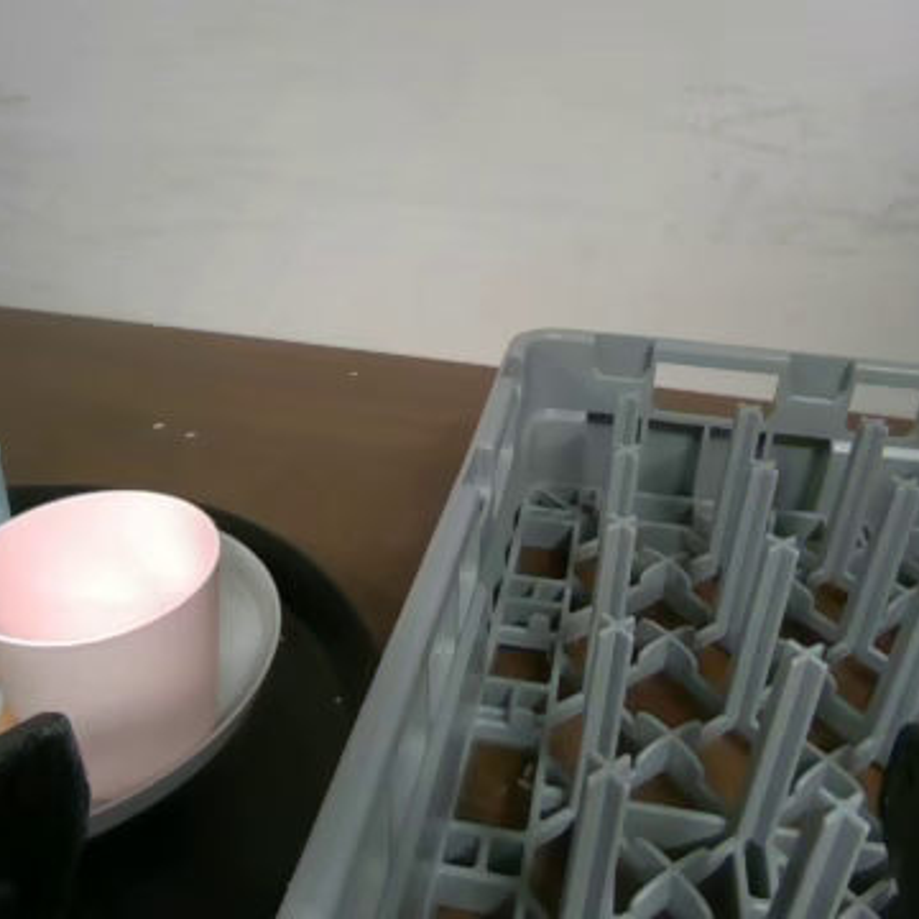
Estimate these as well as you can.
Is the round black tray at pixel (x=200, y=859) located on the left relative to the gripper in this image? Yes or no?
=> Yes
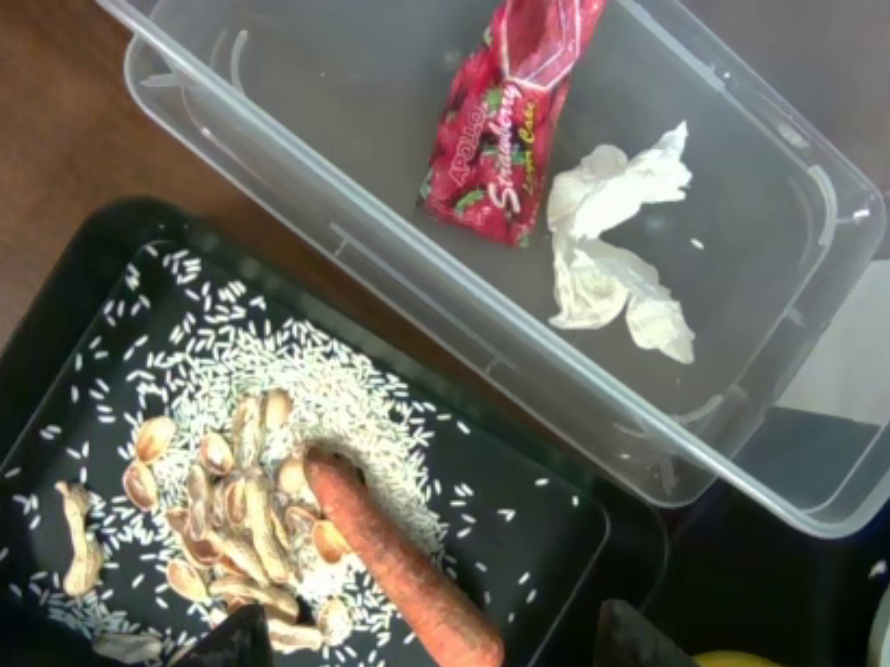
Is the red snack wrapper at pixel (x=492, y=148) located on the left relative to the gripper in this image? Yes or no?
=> No
